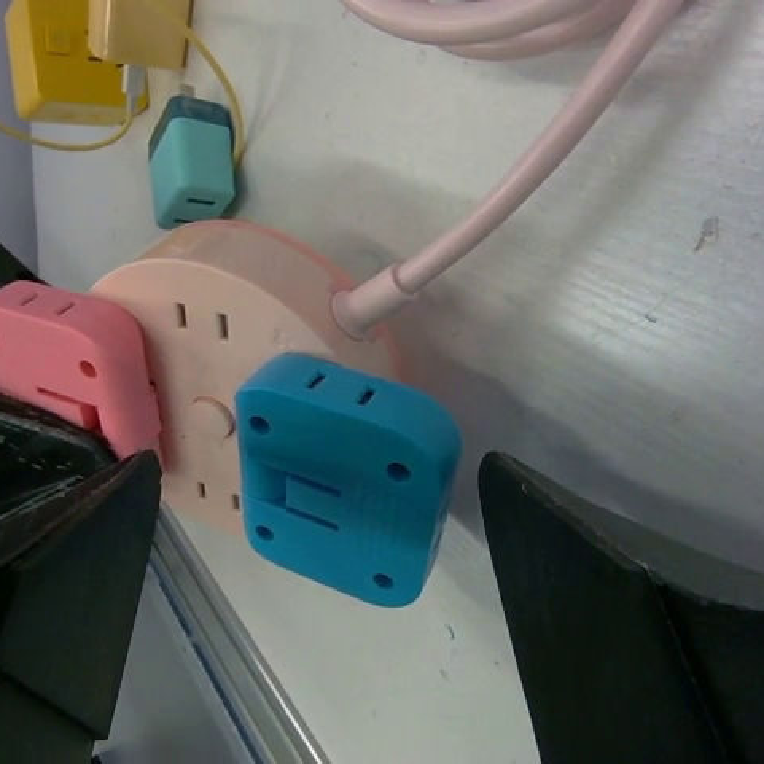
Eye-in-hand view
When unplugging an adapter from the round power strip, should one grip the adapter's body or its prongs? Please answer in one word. Body
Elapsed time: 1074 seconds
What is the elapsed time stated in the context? 1074 seconds.
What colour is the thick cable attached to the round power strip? Pale pink.
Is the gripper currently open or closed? It is open.
How far apart sideways are the gripper tips and the square blue plug at pixel column 347, row 479, and in what direction (cm)? Answer in JSON. Positive means right. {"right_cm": 0.7}
